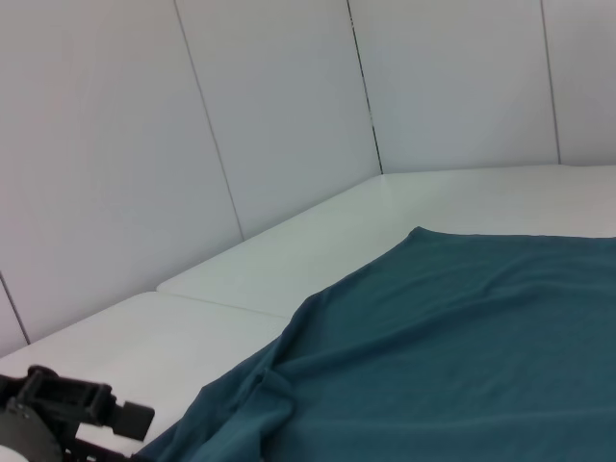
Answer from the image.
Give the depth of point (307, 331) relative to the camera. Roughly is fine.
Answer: 24 in
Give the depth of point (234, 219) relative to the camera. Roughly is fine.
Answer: 41 in
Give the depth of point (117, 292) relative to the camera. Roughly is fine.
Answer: 35 in
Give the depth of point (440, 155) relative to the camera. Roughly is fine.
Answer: 45 in
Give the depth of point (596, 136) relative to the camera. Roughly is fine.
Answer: 36 in
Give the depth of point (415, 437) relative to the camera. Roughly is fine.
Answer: 16 in
